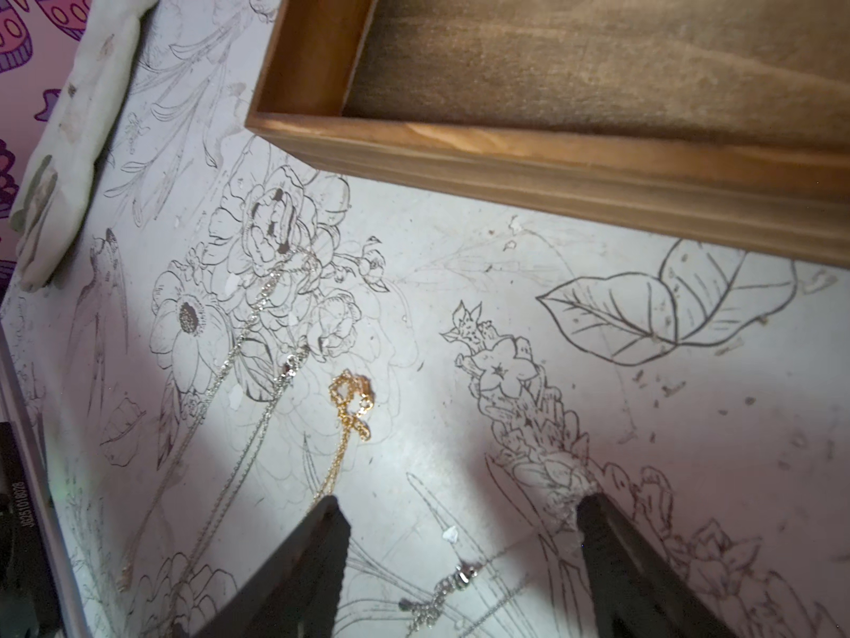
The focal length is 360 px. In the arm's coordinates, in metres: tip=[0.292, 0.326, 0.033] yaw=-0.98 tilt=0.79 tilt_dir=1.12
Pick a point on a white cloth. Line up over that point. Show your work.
White cloth: pixel (50, 207)
Spot straight below the gripper: (496, 494)
Error right in the picture ≈ -0.388 m
Error up in the picture ≈ 0.168 m
Picture right, in the arm's axes = (cos(yaw), sin(yaw)) = (cos(-0.98), sin(-0.98)) = (0.557, -0.830)
Picture up, in the arm's axes = (-sin(yaw), cos(yaw)) = (0.830, 0.557)
Move = error right × picture right + error up × picture up = -0.388 × (0.557, -0.830) + 0.168 × (0.830, 0.557) = (-0.077, 0.416) m
Target = tip + move = (0.292, 0.326) + (-0.077, 0.416) = (0.215, 0.742) m
Distance to move = √((-0.077)² + 0.416²) = 0.423 m
Lined up to begin with (within 0.02 m)? 0.423 ≥ 0.02, so no
